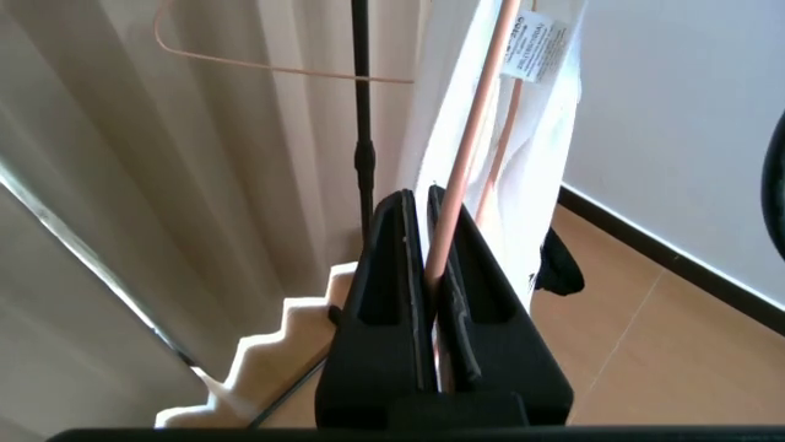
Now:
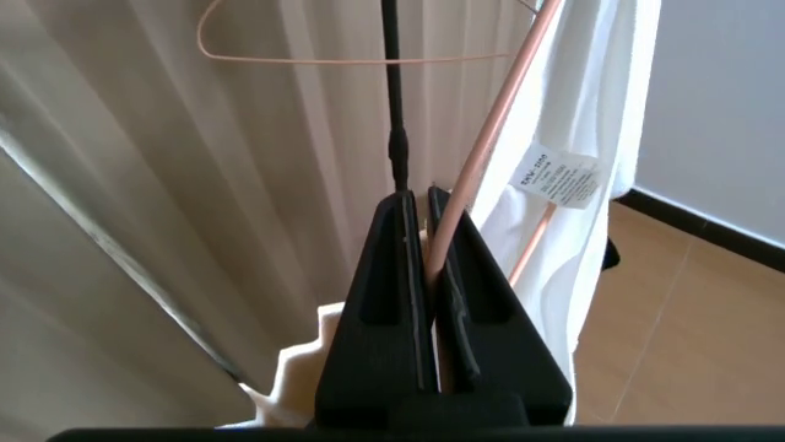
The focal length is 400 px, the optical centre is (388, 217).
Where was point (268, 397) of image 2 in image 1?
[222, 383]
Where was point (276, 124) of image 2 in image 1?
[248, 119]
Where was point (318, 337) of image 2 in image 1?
[281, 328]
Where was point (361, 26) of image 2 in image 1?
[346, 28]
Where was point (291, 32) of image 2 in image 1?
[269, 28]
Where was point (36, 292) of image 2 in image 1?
out of view
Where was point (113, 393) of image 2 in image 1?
[56, 372]
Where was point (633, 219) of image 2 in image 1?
[607, 244]
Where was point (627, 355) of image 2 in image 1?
[582, 379]
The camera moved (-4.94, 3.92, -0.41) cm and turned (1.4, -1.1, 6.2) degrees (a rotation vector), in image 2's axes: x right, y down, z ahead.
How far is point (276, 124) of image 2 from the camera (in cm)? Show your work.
In image 1: (248, 119)
Lens distortion: small
Without the rotation = (248, 119) rotated by (-1.4, 1.1, -6.2) degrees = (248, 145)
Shift in x = 248 - 276 = -28 px
Pixels from centre = 248 - 388 = -140 px
Depth = (focal length × move right - pixels from centre × move ahead) / shift = (400 × (-4.94) - (-140) × (-0.41)) / (-28) = (-1976 - 57.4) / (-28) = -2033.4 / (-28) = 72.6 cm
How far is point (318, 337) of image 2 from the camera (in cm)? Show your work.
In image 1: (281, 328)
Lens distortion: small
Without the rotation = (281, 328) rotated by (-1.4, 1.1, -6.2) degrees = (302, 349)
Shift in x = 302 - 318 = -16 px
Pixels from centre = 302 - 388 = -86 px
Depth = (focal length × move right - pixels from centre × move ahead) / shift = (400 × (-4.94) - (-86) × (-0.41)) / (-16) = (-1976 - 35.26) / (-16) = -2011.26 / (-16) = 125.7 cm
